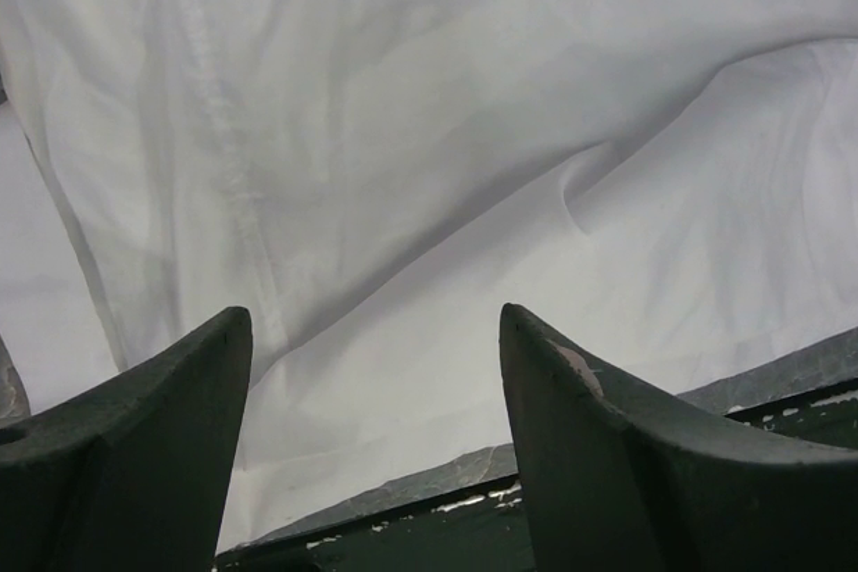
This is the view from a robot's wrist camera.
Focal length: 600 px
tool tip to the white cloth at <303, 75> = 152 millimeters
